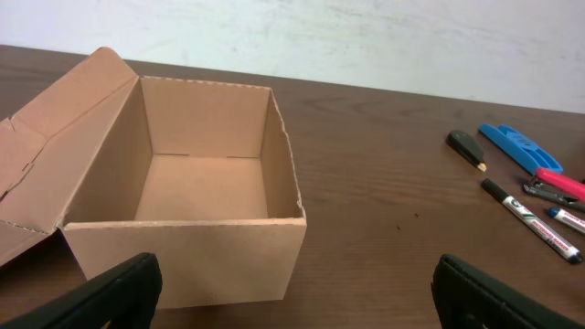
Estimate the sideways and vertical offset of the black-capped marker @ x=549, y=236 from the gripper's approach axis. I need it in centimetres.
right by 31.0 centimetres, then down by 16.3 centimetres
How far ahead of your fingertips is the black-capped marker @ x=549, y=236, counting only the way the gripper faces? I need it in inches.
8.4 inches
